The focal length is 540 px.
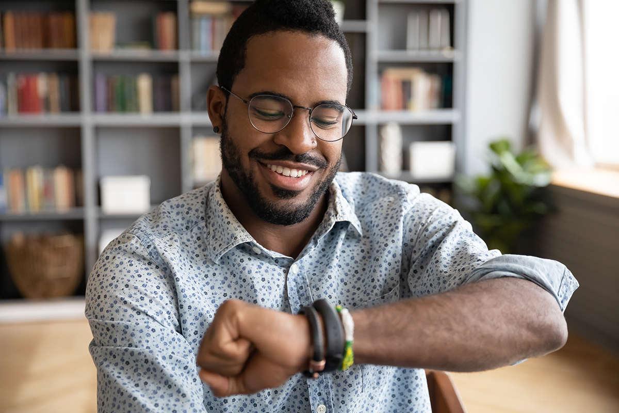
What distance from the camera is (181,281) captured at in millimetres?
1079

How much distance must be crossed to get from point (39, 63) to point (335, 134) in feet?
11.5

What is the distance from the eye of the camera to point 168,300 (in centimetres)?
105

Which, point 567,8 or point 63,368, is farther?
point 567,8

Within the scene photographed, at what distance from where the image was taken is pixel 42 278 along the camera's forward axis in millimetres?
3797

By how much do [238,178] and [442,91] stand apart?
132 inches

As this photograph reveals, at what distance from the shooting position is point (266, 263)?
1187mm

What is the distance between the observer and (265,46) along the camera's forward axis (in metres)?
1.17

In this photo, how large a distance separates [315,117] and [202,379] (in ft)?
2.07

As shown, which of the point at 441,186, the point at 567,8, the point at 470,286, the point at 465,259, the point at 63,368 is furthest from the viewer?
the point at 441,186

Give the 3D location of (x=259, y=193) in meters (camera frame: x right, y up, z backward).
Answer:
(-0.11, 0.03, -1.21)

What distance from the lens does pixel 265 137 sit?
1.17 metres

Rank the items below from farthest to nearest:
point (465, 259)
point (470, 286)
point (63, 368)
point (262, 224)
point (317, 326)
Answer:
1. point (63, 368)
2. point (262, 224)
3. point (465, 259)
4. point (470, 286)
5. point (317, 326)

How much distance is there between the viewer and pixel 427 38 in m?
4.14

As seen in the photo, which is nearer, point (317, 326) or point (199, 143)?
point (317, 326)

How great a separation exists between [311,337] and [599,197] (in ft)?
9.68

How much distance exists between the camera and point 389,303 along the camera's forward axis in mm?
801

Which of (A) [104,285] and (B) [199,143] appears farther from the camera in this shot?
(B) [199,143]

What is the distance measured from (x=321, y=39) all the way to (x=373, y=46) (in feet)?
9.86

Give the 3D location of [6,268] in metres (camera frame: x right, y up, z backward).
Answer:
(-2.29, -0.47, -4.09)

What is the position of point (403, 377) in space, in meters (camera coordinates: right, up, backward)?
(0.22, -0.39, -1.23)

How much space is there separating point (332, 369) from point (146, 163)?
3.79 m

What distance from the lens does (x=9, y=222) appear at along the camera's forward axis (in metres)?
4.04
